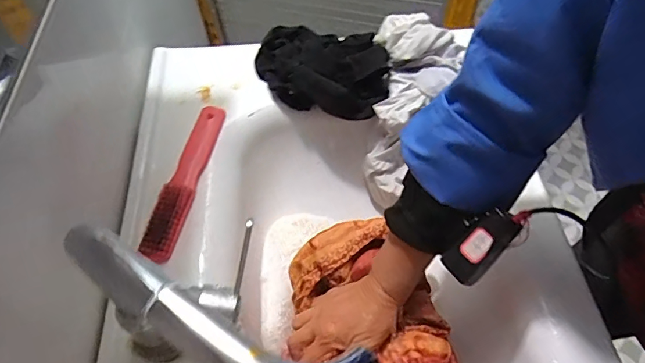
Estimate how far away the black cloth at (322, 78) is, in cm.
61.2
